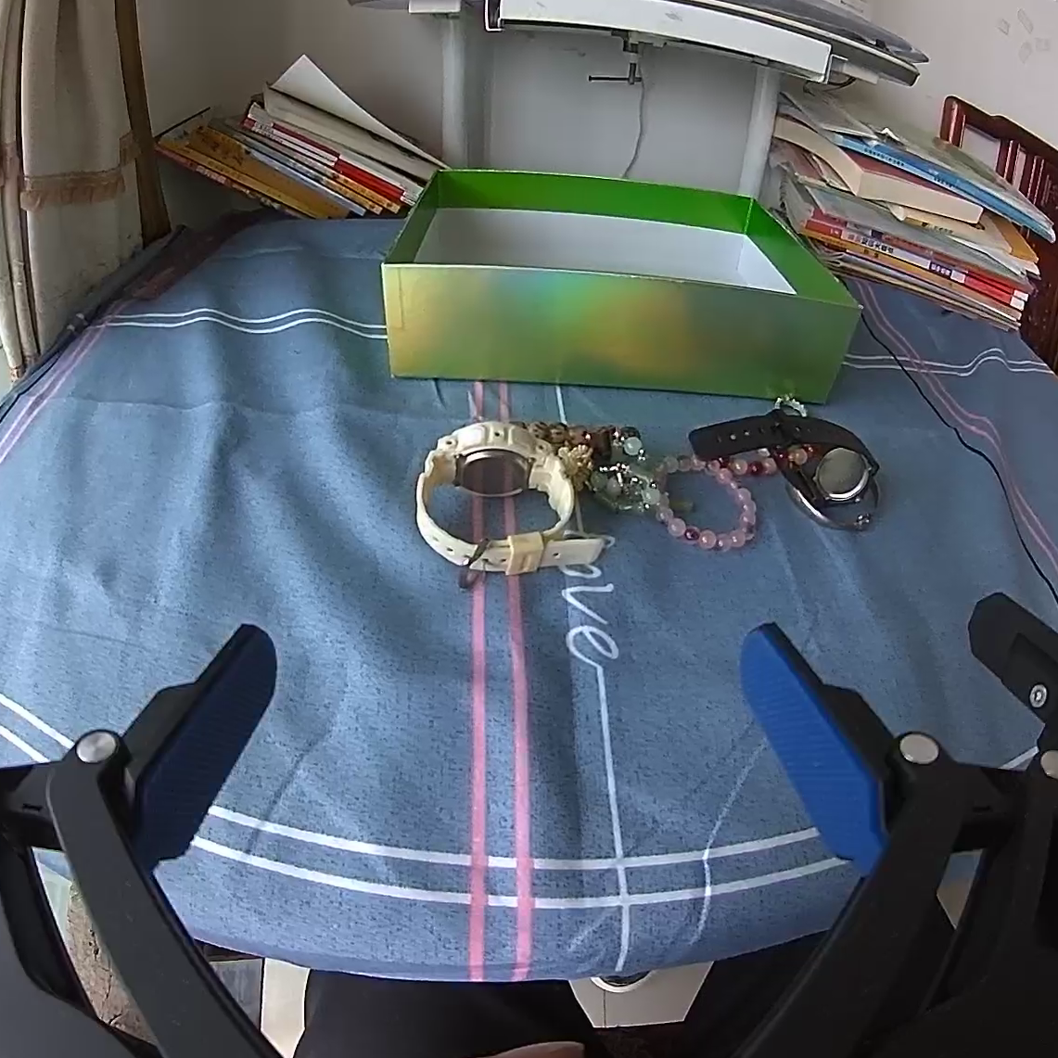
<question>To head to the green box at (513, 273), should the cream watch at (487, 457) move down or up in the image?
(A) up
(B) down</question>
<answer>(A) up</answer>
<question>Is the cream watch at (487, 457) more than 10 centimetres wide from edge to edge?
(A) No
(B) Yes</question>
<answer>(A) No</answer>
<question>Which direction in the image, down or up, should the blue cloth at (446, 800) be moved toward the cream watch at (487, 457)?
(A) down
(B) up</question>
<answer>(B) up</answer>
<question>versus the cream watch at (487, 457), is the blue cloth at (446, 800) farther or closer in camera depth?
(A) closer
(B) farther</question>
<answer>(A) closer</answer>
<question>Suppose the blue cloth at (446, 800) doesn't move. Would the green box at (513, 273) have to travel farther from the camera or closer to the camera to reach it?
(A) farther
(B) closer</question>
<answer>(B) closer</answer>
